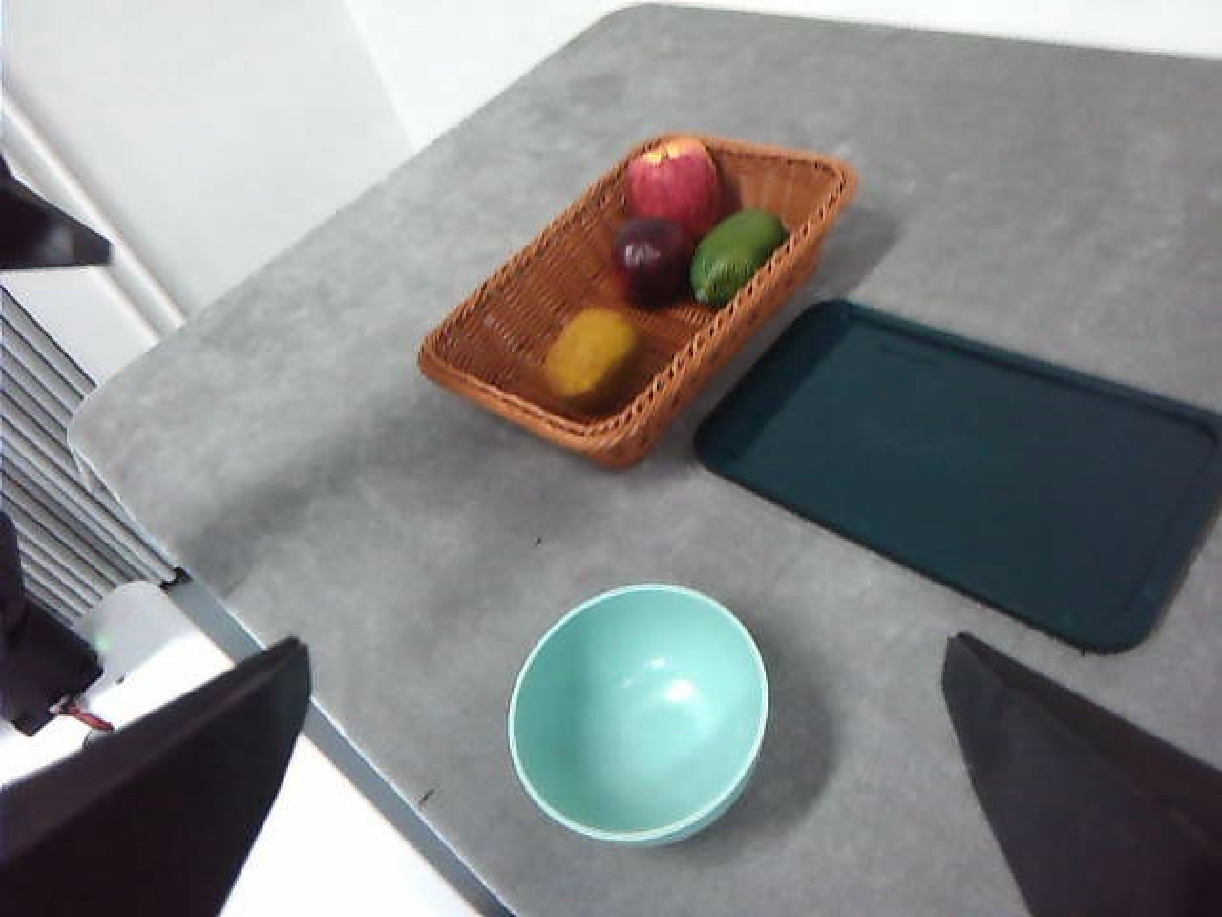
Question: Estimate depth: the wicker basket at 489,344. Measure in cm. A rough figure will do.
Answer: roughly 62 cm

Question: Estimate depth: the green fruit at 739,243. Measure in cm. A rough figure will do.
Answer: roughly 57 cm

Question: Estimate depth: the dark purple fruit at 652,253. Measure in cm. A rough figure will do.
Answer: roughly 59 cm

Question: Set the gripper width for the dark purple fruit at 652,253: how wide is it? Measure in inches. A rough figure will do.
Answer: roughly 2 in

